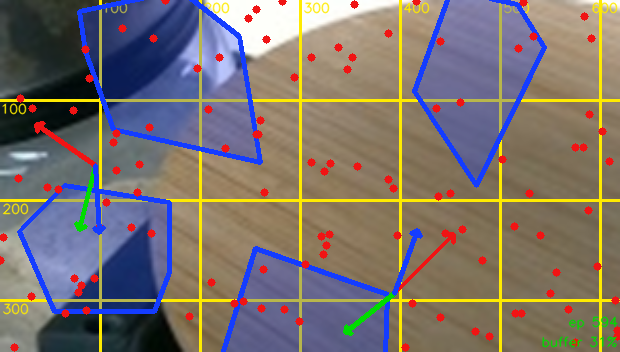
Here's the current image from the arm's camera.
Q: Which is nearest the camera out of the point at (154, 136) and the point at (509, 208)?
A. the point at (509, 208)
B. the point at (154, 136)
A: A
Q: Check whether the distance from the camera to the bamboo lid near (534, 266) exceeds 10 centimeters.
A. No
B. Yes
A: A
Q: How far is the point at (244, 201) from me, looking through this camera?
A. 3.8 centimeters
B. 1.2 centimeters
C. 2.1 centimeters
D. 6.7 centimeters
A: D
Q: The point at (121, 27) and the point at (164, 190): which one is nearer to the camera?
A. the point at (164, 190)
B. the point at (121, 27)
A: A
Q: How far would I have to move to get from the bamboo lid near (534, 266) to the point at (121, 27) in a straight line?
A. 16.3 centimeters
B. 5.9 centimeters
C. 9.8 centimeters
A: B
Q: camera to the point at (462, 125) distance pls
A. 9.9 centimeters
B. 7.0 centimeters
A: B
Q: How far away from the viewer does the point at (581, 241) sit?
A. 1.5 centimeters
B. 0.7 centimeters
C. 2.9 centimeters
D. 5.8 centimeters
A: D
